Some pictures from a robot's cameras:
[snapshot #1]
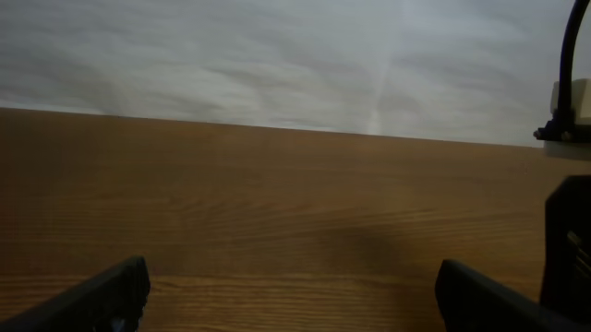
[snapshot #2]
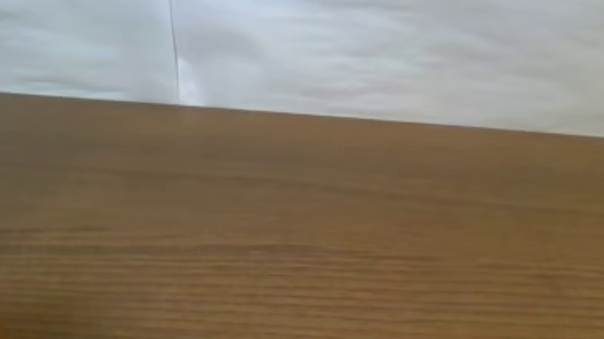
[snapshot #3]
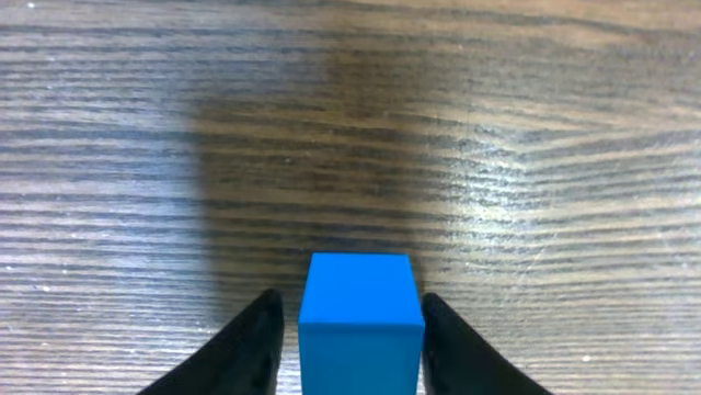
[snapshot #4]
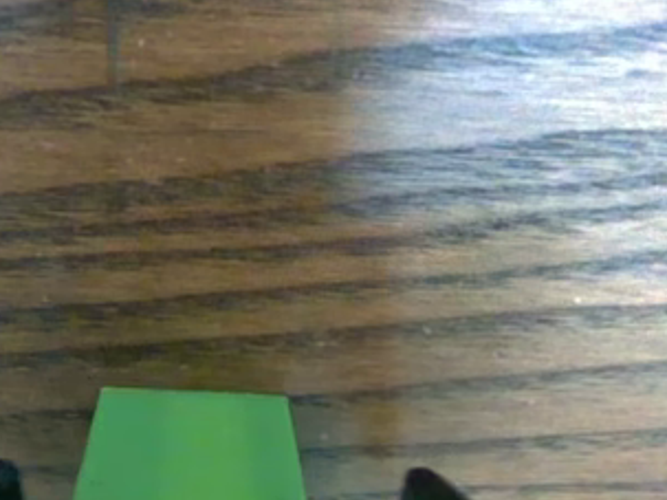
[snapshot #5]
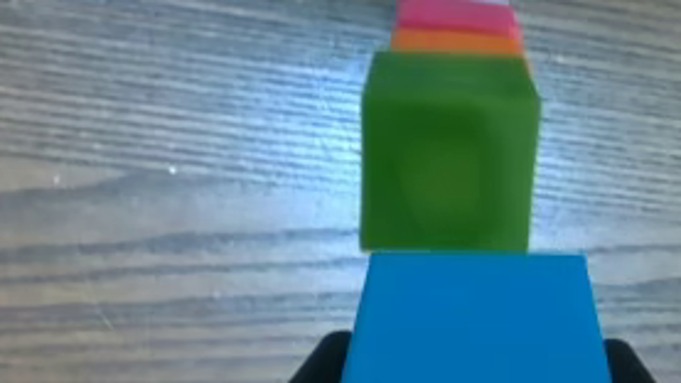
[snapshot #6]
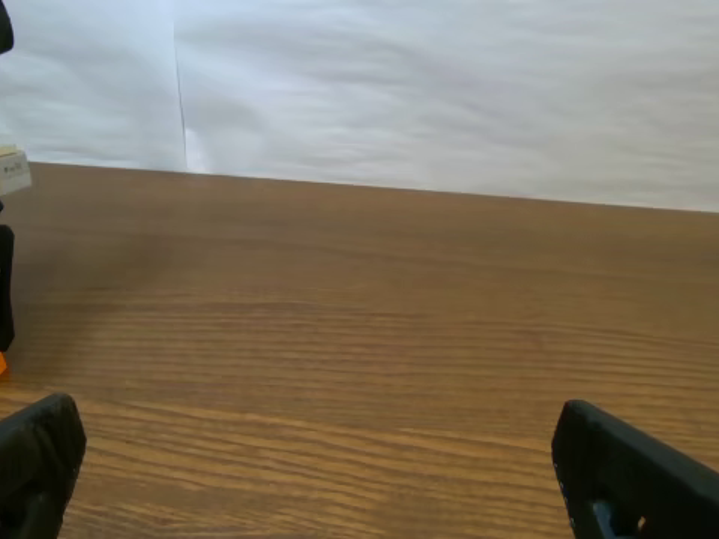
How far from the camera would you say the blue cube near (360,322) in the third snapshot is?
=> 7.1 centimeters
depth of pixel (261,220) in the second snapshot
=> 44.5 centimeters
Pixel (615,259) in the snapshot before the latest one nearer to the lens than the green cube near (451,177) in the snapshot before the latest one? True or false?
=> false
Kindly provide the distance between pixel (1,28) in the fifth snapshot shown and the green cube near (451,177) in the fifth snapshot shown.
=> 15.2 centimeters
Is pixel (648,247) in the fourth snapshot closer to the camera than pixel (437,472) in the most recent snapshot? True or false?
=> true
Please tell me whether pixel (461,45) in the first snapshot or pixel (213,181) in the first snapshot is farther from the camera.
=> pixel (461,45) in the first snapshot
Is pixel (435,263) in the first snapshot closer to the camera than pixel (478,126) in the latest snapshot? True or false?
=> true
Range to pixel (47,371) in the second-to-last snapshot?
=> 26.7 centimeters
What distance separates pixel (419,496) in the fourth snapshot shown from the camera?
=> 8.5 centimeters
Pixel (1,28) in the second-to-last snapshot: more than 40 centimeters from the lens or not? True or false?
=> false
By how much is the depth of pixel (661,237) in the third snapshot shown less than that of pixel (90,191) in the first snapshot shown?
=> 29.6 centimeters
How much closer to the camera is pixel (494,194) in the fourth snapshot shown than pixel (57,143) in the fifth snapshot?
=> 14.1 centimeters
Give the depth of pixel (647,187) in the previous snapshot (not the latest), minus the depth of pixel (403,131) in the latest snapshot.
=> -37.5 centimeters
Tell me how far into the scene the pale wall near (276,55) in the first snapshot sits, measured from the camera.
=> 57.0 centimeters
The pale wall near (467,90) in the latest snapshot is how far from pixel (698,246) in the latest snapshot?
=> 30.6 centimeters
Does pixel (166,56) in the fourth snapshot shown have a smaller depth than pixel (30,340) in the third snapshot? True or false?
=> true
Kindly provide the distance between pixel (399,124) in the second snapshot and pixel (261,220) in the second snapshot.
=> 25.6 centimeters
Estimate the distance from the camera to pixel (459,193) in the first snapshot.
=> 50.0 centimeters
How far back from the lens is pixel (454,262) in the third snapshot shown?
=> 9.6 centimeters
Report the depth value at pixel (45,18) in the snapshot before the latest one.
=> 22.3 centimeters
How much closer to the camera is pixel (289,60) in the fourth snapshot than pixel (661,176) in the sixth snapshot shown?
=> 54.1 centimeters
